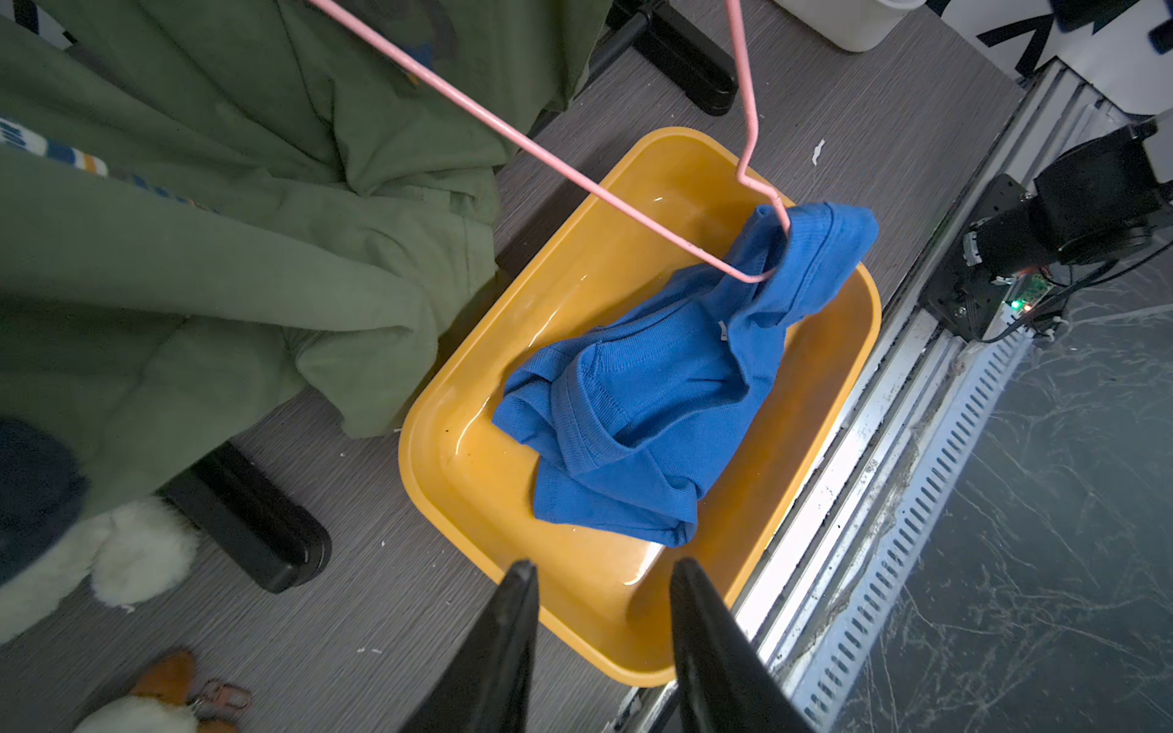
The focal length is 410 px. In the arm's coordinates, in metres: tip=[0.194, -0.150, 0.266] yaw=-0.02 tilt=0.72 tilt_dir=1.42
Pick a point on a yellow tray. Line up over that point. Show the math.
Yellow tray: pixel (483, 496)
Where the gripper would land: (563, 497)
Offset right in the picture: about -0.063 m
Offset up in the picture: about 0.002 m
Picture right, in the arm's axes = (cos(yaw), sin(yaw)) = (cos(-0.02), sin(-0.02)) = (1.000, -0.020)
Picture up, in the arm's axes = (-sin(yaw), cos(yaw)) = (0.020, 1.000)
Move = offset right * picture right + offset up * picture up = -0.063 * (1.000, -0.020) + 0.002 * (0.020, 1.000) = (-0.063, 0.003) m
New position = tip + move = (0.194, -0.150) + (-0.063, 0.003) = (0.131, -0.147) m
Distance to move = sqrt((-0.063)^2 + 0.003^2) = 0.063 m
Lined up before the move (within 0.02 m)? 0.063 >= 0.02, so no
